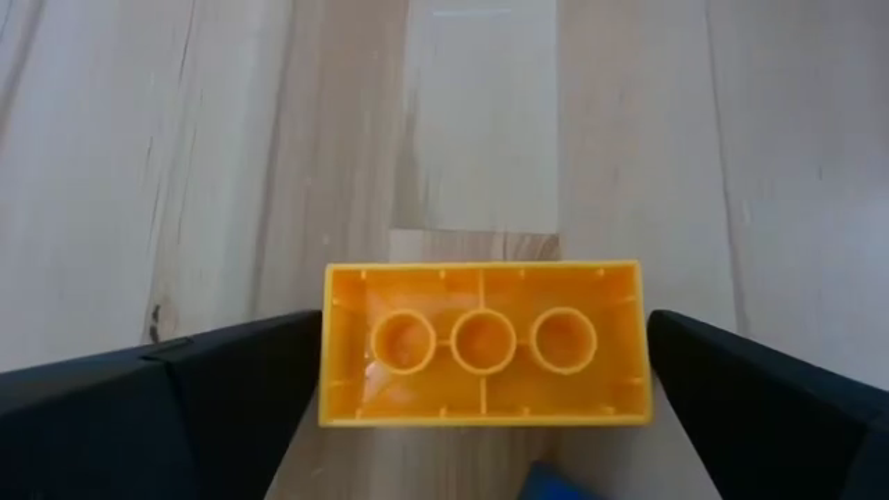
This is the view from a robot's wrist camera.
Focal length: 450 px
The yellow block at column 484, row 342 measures 3.1 centimeters across.
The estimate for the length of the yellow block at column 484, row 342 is 6.2 centimeters.
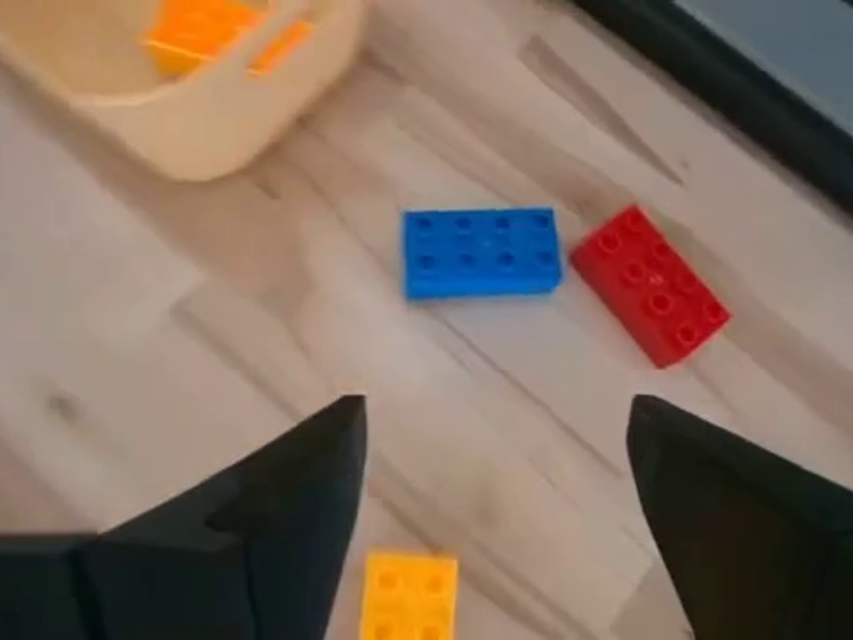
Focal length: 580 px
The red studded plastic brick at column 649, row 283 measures 3.5 centimeters across.
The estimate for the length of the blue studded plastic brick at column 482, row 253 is 6.4 centimeters.
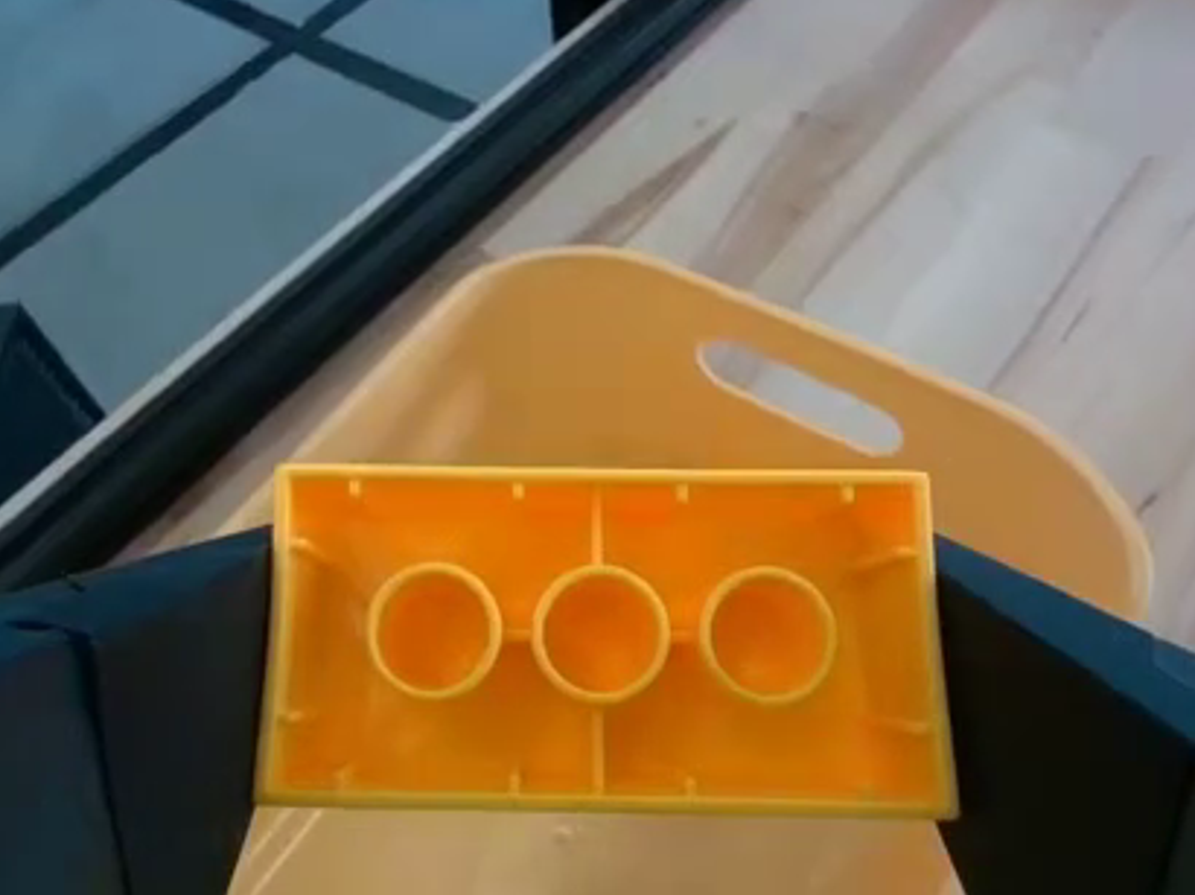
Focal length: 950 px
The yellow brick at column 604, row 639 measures 3.2 centimeters across.
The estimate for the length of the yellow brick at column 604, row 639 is 6.3 centimeters.
